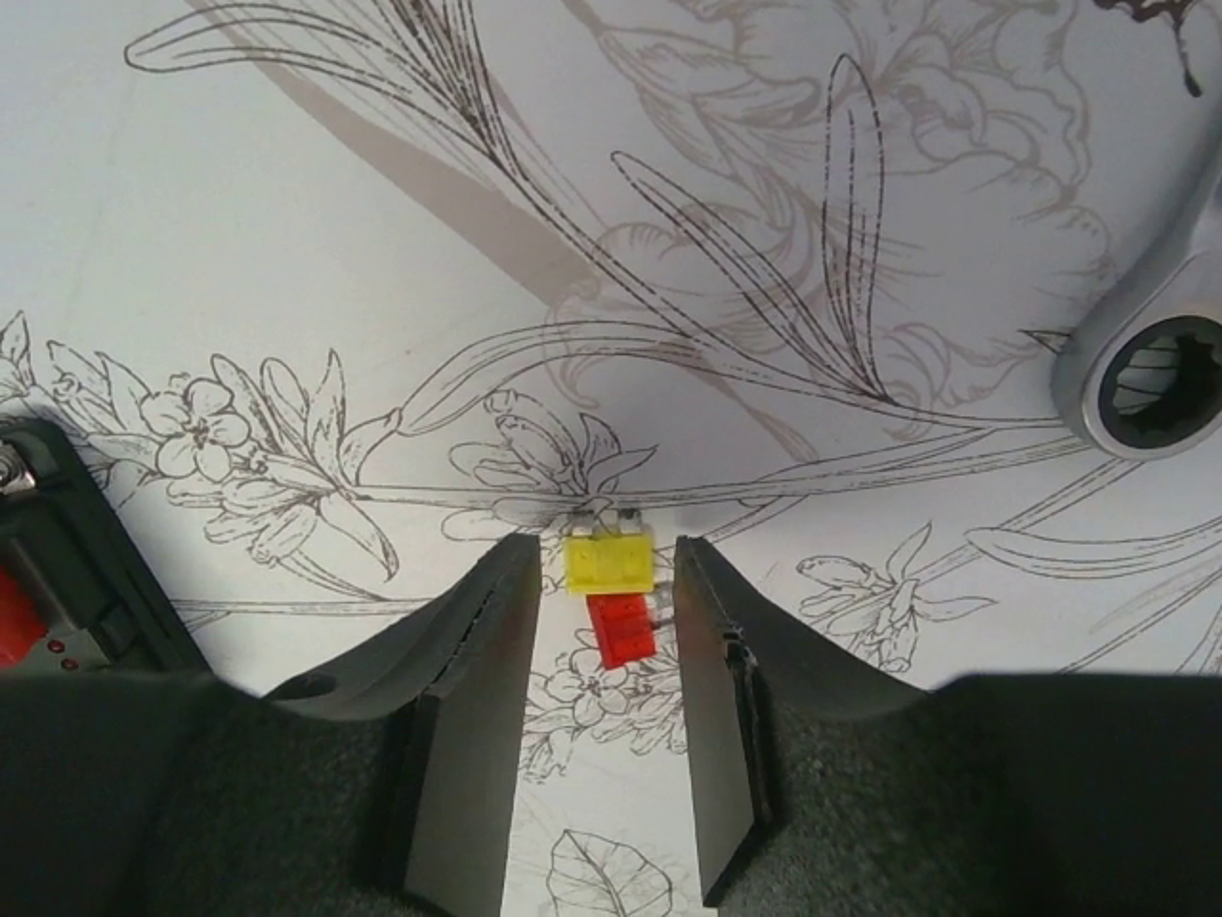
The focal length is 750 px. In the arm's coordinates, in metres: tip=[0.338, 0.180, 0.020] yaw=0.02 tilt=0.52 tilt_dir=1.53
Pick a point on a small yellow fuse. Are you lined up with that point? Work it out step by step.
Small yellow fuse: pixel (604, 562)
Where the gripper would land: (588, 529)
Error right in the image ≈ 0.003 m
Error up in the image ≈ -0.007 m
Image right, in the arm's axes = (cos(yaw), sin(yaw)) = (cos(0.02), sin(0.02)) = (1.000, 0.020)
Image up, in the arm's axes = (-sin(yaw), cos(yaw)) = (-0.020, 1.000)
Move = error right × image right + error up × image up = 0.003 × (1.000, 0.020) + (-0.007) × (-0.020, 1.000) = (0.003, -0.007) m
Goal = tip + move = (0.338, 0.180) + (0.003, -0.007) = (0.341, 0.173) m
Length of the move = √(0.003² + (-0.007)²) = 0.008 m
Lined up (within 0.02 m)? 0.008 < 0.02, so yes
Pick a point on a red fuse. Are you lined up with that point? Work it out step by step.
Red fuse: pixel (621, 616)
Where the gripper would land: (588, 529)
Error right in the image ≈ 0.007 m
Error up in the image ≈ -0.021 m
Image right, in the arm's axes = (cos(yaw), sin(yaw)) = (cos(0.02), sin(0.02)) = (1.000, 0.020)
Image up, in the arm's axes = (-sin(yaw), cos(yaw)) = (-0.020, 1.000)
Move = error right × image right + error up × image up = 0.007 × (1.000, 0.020) + (-0.021) × (-0.020, 1.000) = (0.007, -0.021) m
Goal = tip + move = (0.338, 0.180) + (0.007, -0.021) = (0.345, 0.159) m
Length of the move = √(0.007² + (-0.021)²) = 0.022 m
Lined up (within 0.02 m)? 0.022 ≥ 0.02, so no
